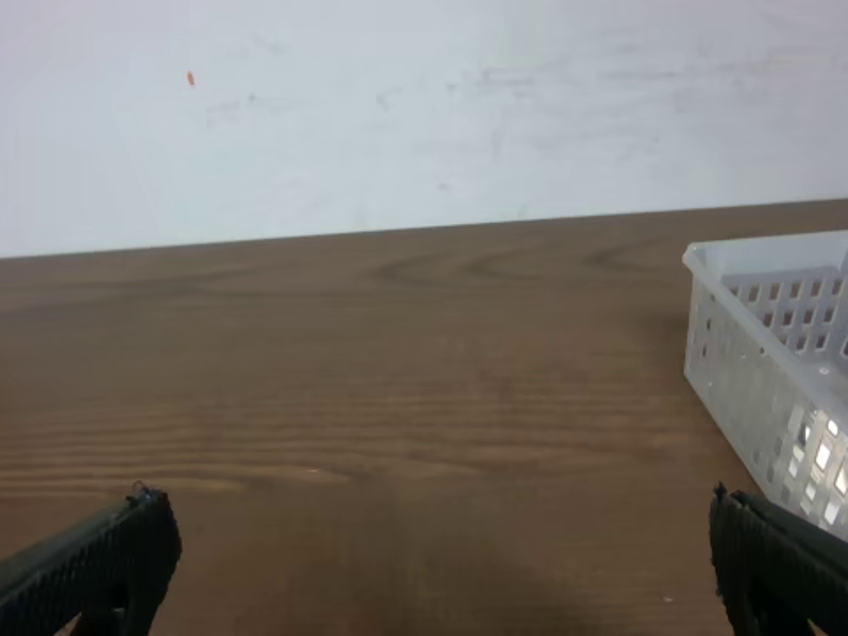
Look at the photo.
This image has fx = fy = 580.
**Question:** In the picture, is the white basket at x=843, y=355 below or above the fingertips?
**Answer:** above

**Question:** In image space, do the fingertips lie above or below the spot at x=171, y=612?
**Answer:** above

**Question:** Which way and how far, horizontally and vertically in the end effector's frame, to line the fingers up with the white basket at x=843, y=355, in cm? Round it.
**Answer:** right 27 cm and down 11 cm

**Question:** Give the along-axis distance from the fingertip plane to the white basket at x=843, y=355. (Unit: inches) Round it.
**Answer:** 10 in

